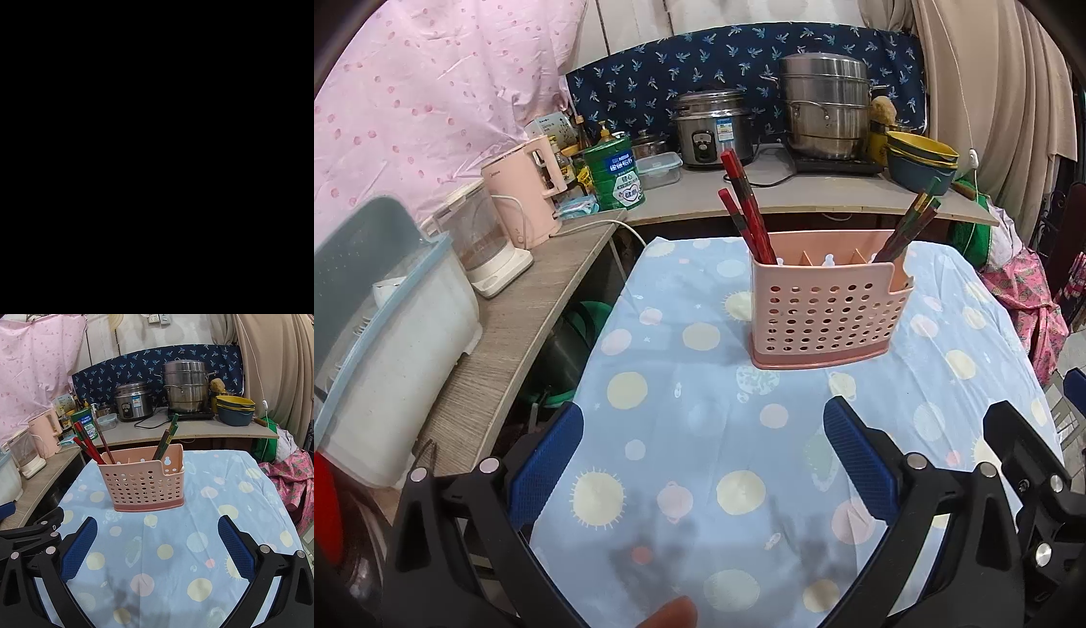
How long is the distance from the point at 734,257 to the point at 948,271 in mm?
426

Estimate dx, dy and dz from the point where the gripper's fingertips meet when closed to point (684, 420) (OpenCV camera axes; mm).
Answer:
(-18, 82, 177)

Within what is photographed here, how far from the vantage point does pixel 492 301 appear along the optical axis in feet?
1.57

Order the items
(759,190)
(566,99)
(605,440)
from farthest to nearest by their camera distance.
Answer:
(566,99) > (759,190) > (605,440)

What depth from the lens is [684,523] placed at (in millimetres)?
227

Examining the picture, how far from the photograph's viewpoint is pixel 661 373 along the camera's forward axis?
0.36 m

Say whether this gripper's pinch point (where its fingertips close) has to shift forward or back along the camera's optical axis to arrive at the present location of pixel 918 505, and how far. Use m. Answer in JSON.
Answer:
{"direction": "back", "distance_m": 0.085}

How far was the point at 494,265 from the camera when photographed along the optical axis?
0.50 metres

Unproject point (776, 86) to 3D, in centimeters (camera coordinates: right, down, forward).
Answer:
(28.0, -84.8, 84.5)

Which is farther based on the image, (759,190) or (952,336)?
(759,190)

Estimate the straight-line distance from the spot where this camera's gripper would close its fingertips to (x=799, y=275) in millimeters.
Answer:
161

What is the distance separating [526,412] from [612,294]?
1.325ft

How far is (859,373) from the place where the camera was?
0.31 metres

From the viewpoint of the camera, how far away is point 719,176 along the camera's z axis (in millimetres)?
811

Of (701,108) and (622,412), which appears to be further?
(701,108)

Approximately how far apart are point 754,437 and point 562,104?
1349 millimetres

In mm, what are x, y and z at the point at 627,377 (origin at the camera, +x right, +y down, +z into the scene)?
(-91, 80, 358)

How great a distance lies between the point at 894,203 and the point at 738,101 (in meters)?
0.55

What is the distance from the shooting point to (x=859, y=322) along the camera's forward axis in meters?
0.29

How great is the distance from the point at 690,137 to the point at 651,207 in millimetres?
296

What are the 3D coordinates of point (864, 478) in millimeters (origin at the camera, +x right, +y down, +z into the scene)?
(51, 51, 72)

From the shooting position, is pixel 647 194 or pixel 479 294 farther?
pixel 647 194

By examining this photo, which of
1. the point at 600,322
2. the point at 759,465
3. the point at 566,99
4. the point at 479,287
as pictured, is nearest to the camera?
the point at 759,465

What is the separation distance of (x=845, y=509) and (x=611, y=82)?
1.38 meters

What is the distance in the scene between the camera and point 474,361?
36.3 cm

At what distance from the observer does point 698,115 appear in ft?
2.43

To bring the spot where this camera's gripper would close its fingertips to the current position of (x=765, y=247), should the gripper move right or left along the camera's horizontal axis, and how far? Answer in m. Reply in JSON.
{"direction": "right", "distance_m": 0.054}
